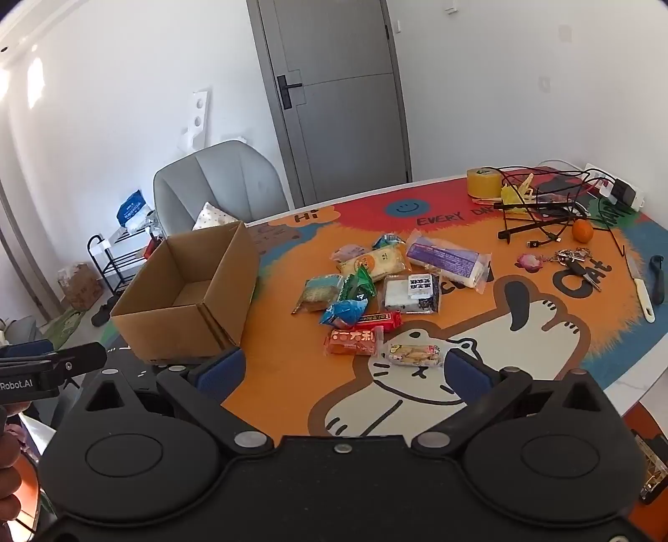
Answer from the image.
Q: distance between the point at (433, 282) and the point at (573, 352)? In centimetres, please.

Roughly 19.6 centimetres.

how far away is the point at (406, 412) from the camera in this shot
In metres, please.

Roughly 0.271 metres.

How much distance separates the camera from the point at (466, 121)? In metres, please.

Roughly 1.215 metres.

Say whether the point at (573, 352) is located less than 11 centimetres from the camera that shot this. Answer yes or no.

No.

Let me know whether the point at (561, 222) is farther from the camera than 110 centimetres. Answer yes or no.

No.

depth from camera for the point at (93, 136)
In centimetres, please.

Roughly 150.5 centimetres.

